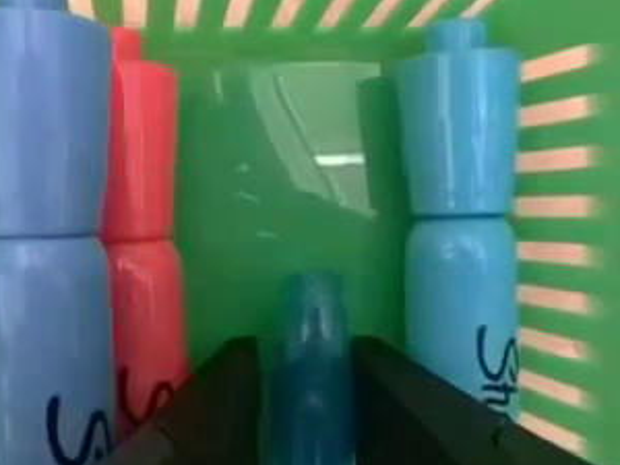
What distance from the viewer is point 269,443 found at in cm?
10.0

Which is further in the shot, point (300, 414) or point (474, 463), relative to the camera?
point (300, 414)

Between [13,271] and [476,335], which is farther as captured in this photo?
[476,335]

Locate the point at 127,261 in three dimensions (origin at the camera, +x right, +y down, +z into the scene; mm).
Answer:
(-24, 4, 86)

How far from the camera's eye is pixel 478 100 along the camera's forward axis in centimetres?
9.7

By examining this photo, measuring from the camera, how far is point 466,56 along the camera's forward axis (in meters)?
0.097

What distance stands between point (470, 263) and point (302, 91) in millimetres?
38

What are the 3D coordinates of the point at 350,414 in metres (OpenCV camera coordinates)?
(0.006, 0.027, 0.099)

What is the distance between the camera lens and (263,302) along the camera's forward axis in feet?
0.366

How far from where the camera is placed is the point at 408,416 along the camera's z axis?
0.258 ft

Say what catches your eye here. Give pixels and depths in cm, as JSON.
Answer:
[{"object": "blue marker", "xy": [308, 395], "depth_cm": 9.7}]

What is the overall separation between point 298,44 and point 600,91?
4.4 cm

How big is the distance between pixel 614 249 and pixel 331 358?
42 mm

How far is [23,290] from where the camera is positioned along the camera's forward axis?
7.1 centimetres

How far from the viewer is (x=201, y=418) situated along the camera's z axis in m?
0.073

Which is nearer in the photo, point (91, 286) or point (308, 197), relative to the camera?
point (91, 286)

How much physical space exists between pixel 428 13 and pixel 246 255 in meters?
0.047

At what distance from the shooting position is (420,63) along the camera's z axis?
0.326 ft
